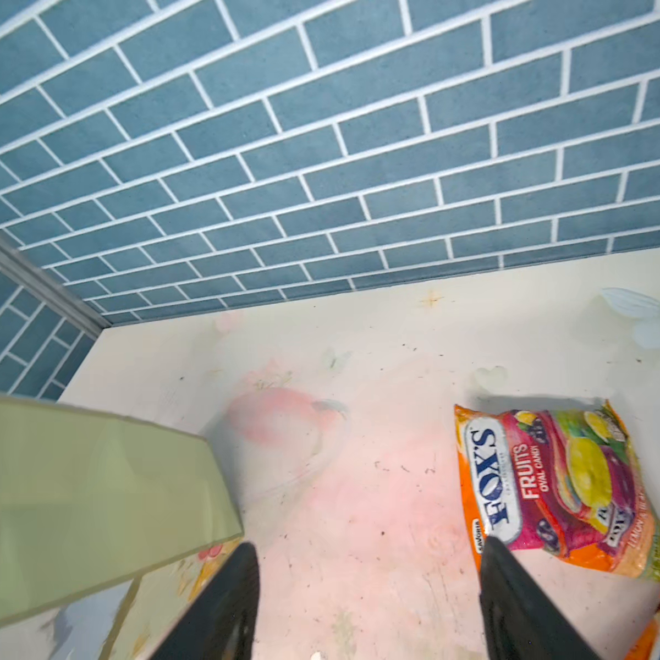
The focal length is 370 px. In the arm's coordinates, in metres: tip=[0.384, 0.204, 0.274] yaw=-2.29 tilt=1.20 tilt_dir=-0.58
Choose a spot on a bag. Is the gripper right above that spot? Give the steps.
Bag: at (54, 491)
Going straight down, the gripper lands at: (476, 644)
Offset right in the picture ≈ -0.216 m
Offset up in the picture ≈ 0.063 m
Picture right, in the arm's axes = (cos(yaw), sin(yaw)) = (cos(-2.29), sin(-2.29)) = (-0.659, -0.752)
Picture up, in the arm's axes = (-sin(yaw), cos(yaw)) = (0.752, -0.659)
Move = offset right · picture right + offset up · picture up = -0.216 · (-0.659, -0.752) + 0.063 · (0.752, -0.659) = (0.190, 0.121) m
Goal = tip + move = (0.384, 0.204) + (0.190, 0.121) = (0.574, 0.325) m
Distance to move = √(0.190² + 0.121²) = 0.225 m
Lined up (within 0.02 m)? 0.225 ≥ 0.02, so no
